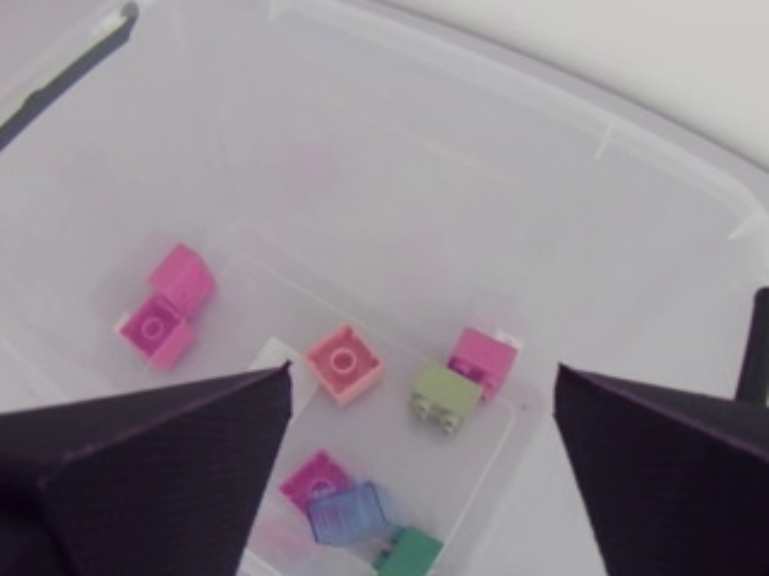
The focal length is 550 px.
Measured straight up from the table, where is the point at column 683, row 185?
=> 17.0 centimetres.
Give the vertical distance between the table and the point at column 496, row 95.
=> 17.0 centimetres.
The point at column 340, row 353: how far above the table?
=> 2.6 centimetres.
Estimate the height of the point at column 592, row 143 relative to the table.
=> 16.8 centimetres.
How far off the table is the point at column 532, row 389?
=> 0.0 centimetres.
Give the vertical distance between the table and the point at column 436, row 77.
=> 16.7 centimetres.
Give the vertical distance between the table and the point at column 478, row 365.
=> 3.2 centimetres.
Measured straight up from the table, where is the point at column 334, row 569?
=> 0.0 centimetres.
